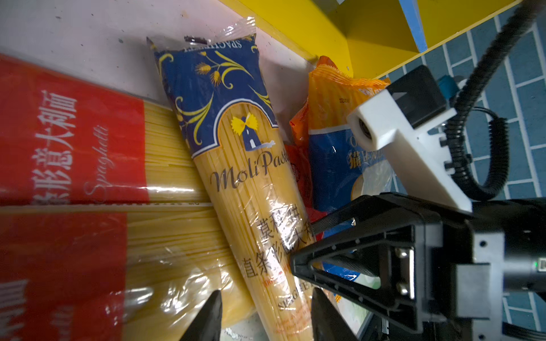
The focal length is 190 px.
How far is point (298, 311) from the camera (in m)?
0.13
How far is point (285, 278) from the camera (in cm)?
12.5
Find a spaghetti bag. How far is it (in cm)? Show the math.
Position in the image: (211, 76)
Edge pixels: (209, 197), (292, 171)
Size in the image = √((292 - 209)² + (197 - 171)²) = 87 px
True size ≈ 5.9 cm
Depth = focal length · true size / size in the image = 190 · 5.9 / 87 = 12.9 cm
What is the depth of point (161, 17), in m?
0.16
